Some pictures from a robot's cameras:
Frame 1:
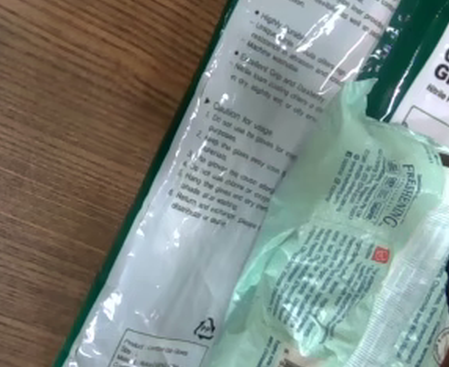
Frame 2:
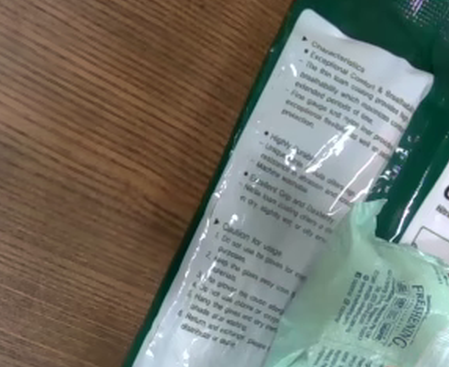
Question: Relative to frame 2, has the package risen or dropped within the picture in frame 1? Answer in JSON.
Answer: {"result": "risen"}

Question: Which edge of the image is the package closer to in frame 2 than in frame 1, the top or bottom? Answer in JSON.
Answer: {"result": "bottom"}

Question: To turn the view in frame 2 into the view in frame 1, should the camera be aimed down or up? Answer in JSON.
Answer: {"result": "down"}

